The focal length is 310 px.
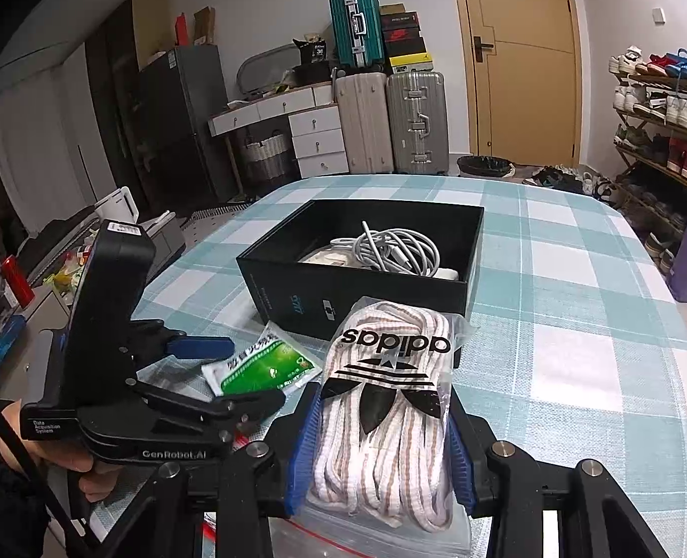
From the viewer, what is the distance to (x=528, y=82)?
164.7 cm

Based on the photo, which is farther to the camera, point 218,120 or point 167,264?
point 218,120

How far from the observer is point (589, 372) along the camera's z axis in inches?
6.47

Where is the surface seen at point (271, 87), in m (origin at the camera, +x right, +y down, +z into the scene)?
(-0.540, -1.356, 1.828)

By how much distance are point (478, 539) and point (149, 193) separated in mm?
3208

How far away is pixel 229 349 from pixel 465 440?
0.215 m

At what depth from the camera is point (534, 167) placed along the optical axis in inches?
79.38

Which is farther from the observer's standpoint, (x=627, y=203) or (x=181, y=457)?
(x=627, y=203)

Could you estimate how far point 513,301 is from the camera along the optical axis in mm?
244

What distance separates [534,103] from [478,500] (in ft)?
8.522

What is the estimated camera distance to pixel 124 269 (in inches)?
4.13

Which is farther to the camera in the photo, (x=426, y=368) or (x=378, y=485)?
(x=426, y=368)

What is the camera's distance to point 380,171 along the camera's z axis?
1.940 meters

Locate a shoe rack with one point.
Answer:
[665, 119]

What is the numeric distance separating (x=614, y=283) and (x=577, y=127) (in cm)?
245.0

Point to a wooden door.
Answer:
(520, 59)

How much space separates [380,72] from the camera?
1.605 m

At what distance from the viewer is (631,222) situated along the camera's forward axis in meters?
1.041

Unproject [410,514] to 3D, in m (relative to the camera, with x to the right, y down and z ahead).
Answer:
(0.018, 0.068, 0.068)
